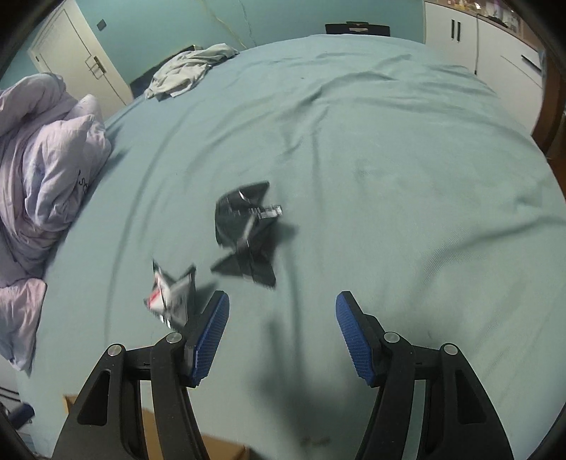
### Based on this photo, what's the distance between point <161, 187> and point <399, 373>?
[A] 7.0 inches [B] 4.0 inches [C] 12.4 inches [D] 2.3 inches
C

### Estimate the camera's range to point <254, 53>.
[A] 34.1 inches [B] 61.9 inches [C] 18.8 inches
C

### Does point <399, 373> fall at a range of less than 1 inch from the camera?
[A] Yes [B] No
B

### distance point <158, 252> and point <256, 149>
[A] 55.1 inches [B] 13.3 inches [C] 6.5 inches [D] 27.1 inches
C

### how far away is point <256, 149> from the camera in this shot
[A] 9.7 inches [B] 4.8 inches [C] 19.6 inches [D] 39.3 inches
A

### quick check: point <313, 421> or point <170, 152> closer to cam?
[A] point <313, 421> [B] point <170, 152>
A

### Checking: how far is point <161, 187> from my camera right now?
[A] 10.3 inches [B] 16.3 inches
A

